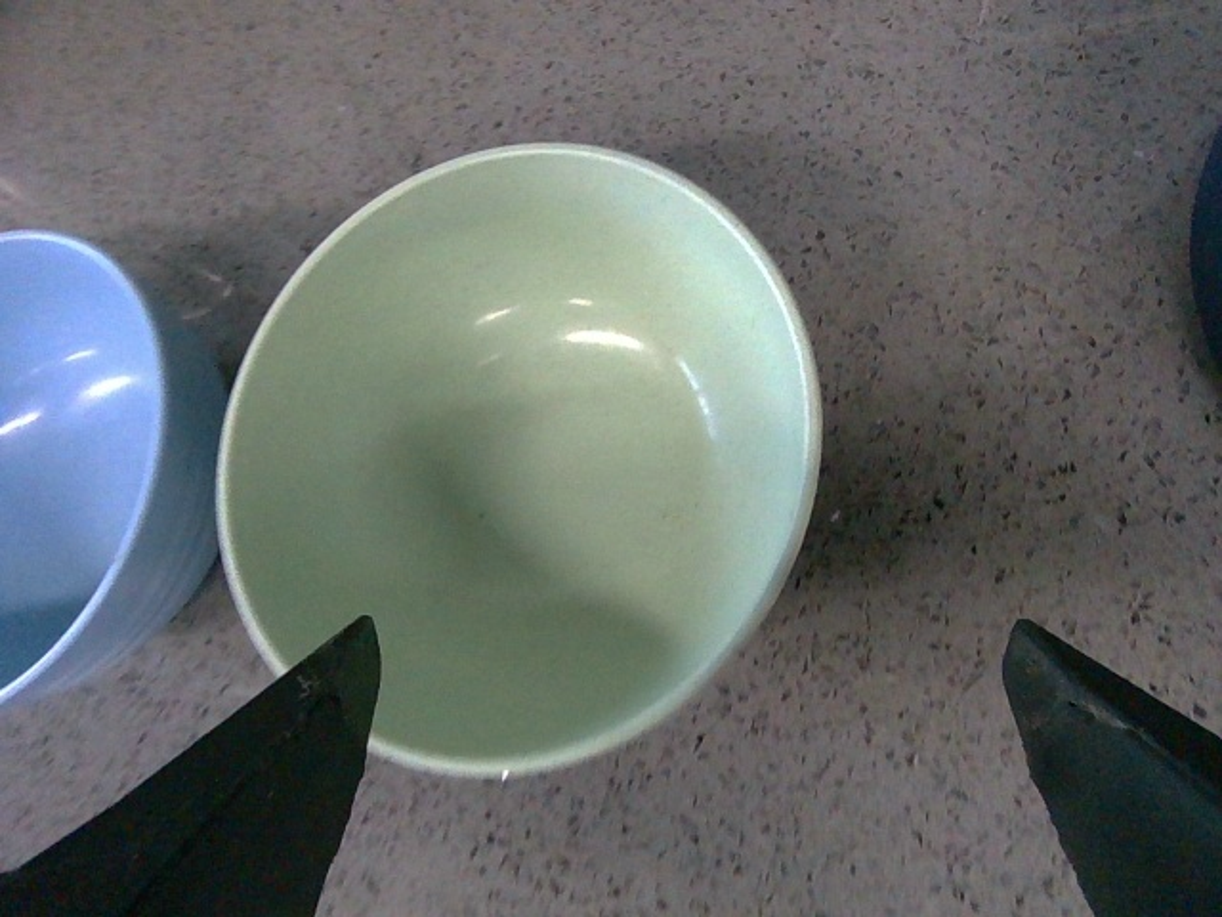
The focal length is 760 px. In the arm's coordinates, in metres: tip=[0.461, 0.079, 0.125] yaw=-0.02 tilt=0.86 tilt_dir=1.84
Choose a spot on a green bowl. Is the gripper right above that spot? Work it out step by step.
Green bowl: pixel (518, 461)
Going straight down, the gripper lands at: (716, 652)
Gap right in the picture: about -0.063 m
Gap up in the picture: about 0.055 m
Picture right, in the arm's axes = (cos(yaw), sin(yaw)) = (cos(-0.02), sin(-0.02)) = (1.000, -0.020)
Picture up, in the arm's axes = (-sin(yaw), cos(yaw)) = (0.020, 1.000)
Move = gap right * picture right + gap up * picture up = -0.063 * (1.000, -0.020) + 0.055 * (0.020, 1.000) = (-0.062, 0.056) m
Goal = tip + move = (0.461, 0.079) + (-0.062, 0.056) = (0.399, 0.135) m
Distance to move = sqrt((-0.062)^2 + 0.056^2) = 0.084 m
Lined up (within 0.02 m)? 0.084 >= 0.02, so no
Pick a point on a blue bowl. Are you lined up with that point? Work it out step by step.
Blue bowl: pixel (77, 461)
Going straight down, the gripper lands at: (716, 652)
Gap right in the picture: about -0.221 m
Gap up in the picture: about 0.064 m
Picture right, in the arm's axes = (cos(yaw), sin(yaw)) = (cos(-0.02), sin(-0.02)) = (1.000, -0.020)
Picture up, in the arm's axes = (-sin(yaw), cos(yaw)) = (0.020, 1.000)
Move = gap right * picture right + gap up * picture up = -0.221 * (1.000, -0.020) + 0.064 * (0.020, 1.000) = (-0.220, 0.068) m
Goal = tip + move = (0.461, 0.079) + (-0.220, 0.068) = (0.241, 0.147) m
Distance to move = sqrt((-0.220)^2 + 0.068^2) = 0.230 m
Lined up (within 0.02 m)? 0.230 >= 0.02, so no
